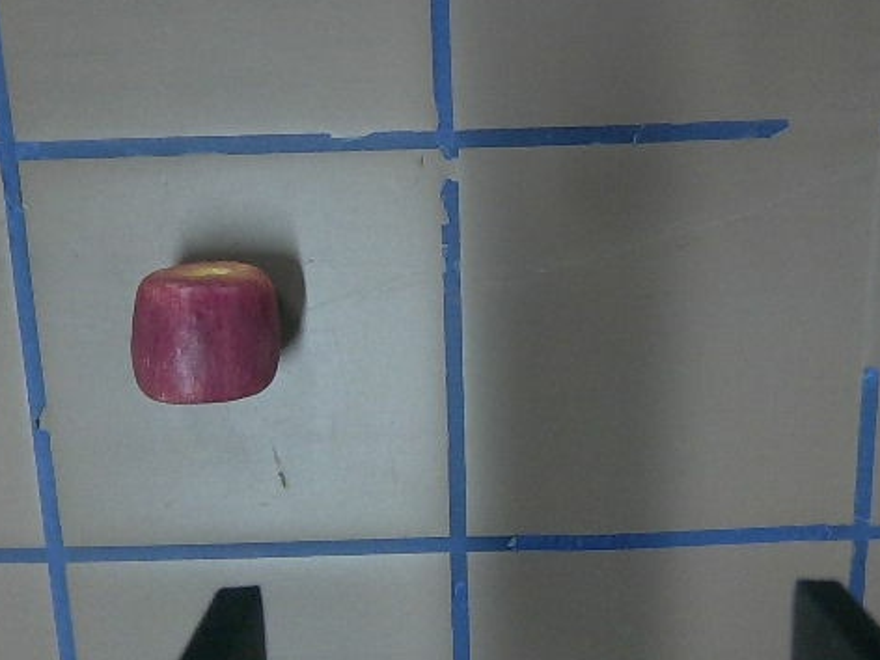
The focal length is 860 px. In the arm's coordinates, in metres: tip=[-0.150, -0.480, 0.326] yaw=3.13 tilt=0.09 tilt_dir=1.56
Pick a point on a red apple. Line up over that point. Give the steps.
Red apple: at (204, 316)
Going straight down, the gripper lands at: (478, 280)
Offset right in the image ≈ -0.137 m
Offset up in the image ≈ -0.006 m
Image right, in the arm's axes = (cos(yaw), sin(yaw)) = (cos(3.13), sin(3.13)) = (-1.000, 0.012)
Image up, in the arm's axes = (-sin(yaw), cos(yaw)) = (-0.012, -1.000)
Move = offset right · image right + offset up · image up = -0.137 · (-1.000, 0.012) + (-0.006) · (-0.012, -1.000) = (0.137, 0.004) m
Target = tip + move = (-0.150, -0.480) + (0.137, 0.004) = (-0.013, -0.476) m
Length of the move = √(0.137² + 0.004²) = 0.137 m
Lined up before the move (within 0.02 m)? 0.137 ≥ 0.02, so no
